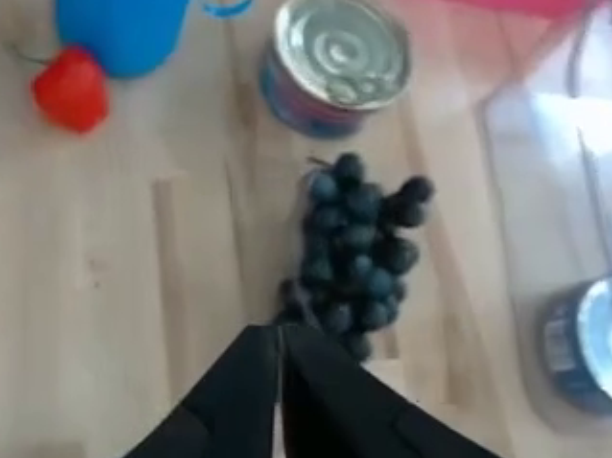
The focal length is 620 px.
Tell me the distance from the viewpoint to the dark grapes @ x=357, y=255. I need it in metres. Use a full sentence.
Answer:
Measured from the camera, the dark grapes @ x=357, y=255 is 0.326 m away.
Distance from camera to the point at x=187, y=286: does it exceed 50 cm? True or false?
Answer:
false
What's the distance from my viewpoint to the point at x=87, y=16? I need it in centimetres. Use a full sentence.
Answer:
From the lens, the point at x=87, y=16 is about 31.1 cm away.
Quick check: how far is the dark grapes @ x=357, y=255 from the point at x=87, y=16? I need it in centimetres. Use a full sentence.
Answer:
The estimated distance from the point at x=87, y=16 to the dark grapes @ x=357, y=255 is 18.4 cm.
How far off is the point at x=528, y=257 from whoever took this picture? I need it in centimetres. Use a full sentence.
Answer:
The z-distance from the camera to the point at x=528, y=257 is 41.6 cm.
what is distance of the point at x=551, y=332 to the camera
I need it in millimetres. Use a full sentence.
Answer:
Relative to the camera, the point at x=551, y=332 sits at a depth of 383 mm.
